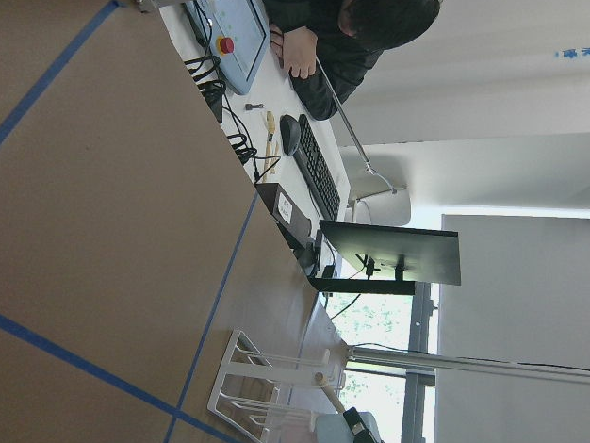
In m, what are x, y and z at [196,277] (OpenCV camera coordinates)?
(-0.145, 0.082, 0.644)

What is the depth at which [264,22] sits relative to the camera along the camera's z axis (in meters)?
1.01

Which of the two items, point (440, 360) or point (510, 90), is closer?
point (440, 360)

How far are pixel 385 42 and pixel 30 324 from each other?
1014 millimetres

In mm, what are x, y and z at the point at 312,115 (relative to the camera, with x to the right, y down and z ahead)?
(54, -330, 1363)

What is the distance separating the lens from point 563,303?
2.33m

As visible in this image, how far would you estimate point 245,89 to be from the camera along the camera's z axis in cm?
92.4

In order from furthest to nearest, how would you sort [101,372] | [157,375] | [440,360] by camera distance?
1. [440,360]
2. [157,375]
3. [101,372]

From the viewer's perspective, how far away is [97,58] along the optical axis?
47.3 cm

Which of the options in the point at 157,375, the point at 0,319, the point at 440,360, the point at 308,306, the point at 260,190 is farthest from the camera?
the point at 440,360

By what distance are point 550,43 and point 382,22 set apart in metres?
1.76

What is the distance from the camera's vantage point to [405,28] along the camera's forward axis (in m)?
1.07

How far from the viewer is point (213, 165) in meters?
0.69

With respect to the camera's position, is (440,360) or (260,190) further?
(440,360)

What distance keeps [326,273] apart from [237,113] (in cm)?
71.7

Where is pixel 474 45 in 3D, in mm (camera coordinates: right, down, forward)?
(1006, -985, 2453)

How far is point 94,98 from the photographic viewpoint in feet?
1.54

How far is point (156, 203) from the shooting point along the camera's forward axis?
0.56 m

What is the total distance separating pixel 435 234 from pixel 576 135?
1.54m

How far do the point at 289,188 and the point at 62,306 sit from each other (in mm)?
839

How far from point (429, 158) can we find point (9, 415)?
2.29 m

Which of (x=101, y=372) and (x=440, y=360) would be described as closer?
(x=101, y=372)

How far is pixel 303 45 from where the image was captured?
110.1 centimetres
